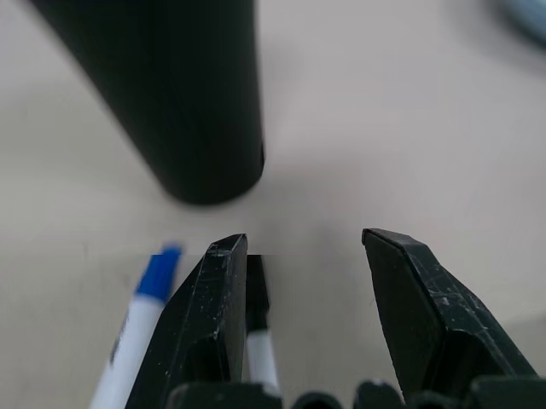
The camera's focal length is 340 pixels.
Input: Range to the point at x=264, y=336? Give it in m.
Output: 0.120
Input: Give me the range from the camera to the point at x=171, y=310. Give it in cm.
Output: 6.7
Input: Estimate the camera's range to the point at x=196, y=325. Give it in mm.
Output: 64
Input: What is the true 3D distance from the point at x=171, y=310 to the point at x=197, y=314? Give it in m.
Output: 0.006
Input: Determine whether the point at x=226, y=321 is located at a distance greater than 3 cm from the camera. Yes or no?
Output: Yes
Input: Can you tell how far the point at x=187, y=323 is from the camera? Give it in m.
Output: 0.064
